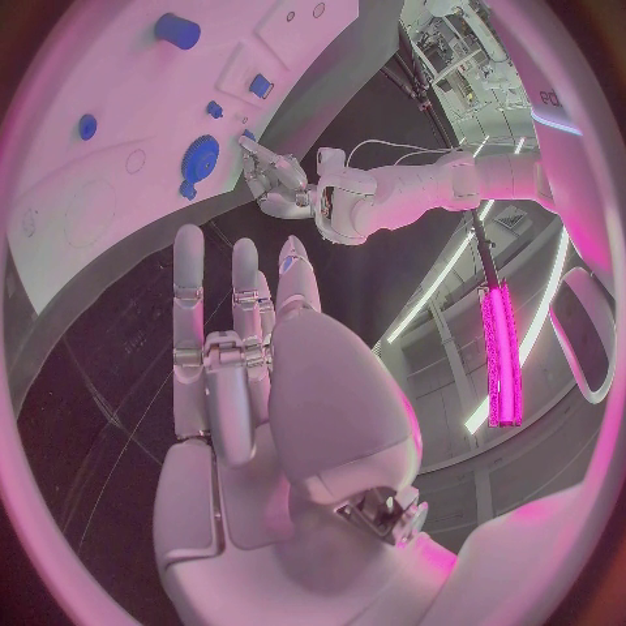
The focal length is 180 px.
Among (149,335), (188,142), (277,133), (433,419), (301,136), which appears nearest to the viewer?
(188,142)

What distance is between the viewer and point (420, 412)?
2339mm

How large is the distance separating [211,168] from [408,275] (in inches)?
54.49

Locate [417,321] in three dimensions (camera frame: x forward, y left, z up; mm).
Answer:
(2834, -2034, -137)

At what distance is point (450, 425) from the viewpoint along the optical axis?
1.93 meters

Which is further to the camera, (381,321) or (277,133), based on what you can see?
(381,321)

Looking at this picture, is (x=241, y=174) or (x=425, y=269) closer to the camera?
(x=241, y=174)

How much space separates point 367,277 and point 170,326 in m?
1.22

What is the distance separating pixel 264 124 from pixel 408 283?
133.5 cm

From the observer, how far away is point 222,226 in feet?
2.63

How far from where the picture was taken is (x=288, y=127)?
1.112 feet

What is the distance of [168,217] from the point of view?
8.60 inches

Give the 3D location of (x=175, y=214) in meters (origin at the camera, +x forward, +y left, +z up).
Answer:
(0.230, 0.223, 0.133)

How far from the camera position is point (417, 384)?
8.221ft

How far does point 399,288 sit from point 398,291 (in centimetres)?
2.0

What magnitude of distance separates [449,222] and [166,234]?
5.507 ft

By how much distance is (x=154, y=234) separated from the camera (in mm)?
208

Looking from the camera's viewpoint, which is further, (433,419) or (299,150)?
(433,419)

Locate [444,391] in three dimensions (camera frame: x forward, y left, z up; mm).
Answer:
(2169, -2174, -1013)

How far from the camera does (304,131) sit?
1.401 ft

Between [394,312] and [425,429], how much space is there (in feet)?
6.90

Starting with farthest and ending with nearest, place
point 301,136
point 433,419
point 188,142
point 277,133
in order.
1. point 433,419
2. point 301,136
3. point 277,133
4. point 188,142

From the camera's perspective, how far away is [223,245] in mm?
810
